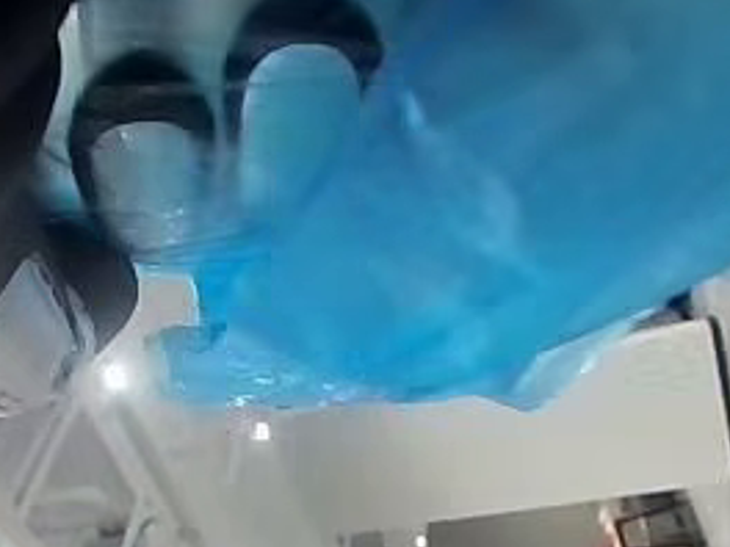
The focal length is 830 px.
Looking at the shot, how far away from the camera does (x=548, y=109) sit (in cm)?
7.8

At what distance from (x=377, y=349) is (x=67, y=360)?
0.165 feet

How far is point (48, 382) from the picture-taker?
0.096 m

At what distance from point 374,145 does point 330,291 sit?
0.058ft

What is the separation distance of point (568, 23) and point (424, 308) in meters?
0.034

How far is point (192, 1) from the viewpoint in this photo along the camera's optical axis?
0.075m

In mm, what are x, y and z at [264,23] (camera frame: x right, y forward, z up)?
(-9, 77, 23)

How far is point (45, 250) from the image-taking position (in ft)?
0.274

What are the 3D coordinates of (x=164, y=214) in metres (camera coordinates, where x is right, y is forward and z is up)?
(-0.021, 0.087, 0.007)

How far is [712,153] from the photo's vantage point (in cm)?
7.7

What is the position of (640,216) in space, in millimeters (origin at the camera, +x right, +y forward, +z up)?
(23, 82, 5)

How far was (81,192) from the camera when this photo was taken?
8.5cm

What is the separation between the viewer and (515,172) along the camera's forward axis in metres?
0.081

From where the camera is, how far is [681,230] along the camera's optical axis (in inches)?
3.30

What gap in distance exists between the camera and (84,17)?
0.074 metres

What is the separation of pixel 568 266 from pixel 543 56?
3.4cm
